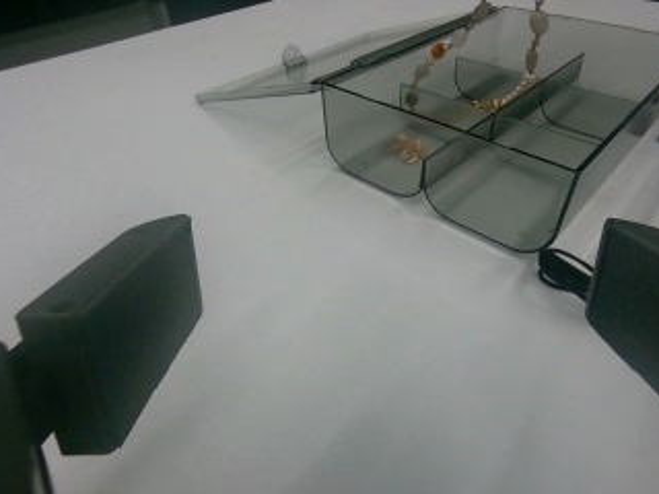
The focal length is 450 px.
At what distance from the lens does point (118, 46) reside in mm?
411

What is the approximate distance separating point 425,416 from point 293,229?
0.101 metres

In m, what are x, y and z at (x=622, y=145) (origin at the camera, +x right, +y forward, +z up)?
(0.133, 0.192, 0.046)

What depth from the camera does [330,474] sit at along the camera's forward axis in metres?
0.119

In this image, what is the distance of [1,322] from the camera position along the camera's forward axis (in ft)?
0.549

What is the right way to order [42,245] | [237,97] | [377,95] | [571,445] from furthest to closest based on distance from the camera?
[237,97] > [377,95] > [42,245] > [571,445]

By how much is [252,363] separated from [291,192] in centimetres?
9.9

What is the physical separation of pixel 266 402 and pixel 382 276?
65 mm

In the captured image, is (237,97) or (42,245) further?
(237,97)

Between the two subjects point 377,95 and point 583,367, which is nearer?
point 583,367

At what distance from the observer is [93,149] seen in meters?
0.266

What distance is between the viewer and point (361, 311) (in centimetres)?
16.2

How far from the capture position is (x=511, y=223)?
17.1cm

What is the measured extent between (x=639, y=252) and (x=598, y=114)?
9.45 inches

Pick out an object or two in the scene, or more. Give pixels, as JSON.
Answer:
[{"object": "beaded necklace", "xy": [536, 25]}]

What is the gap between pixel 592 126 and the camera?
0.249 metres

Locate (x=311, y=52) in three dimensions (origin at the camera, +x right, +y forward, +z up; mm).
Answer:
(-14, 376, 163)

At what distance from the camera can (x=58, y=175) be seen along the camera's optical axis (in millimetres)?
245
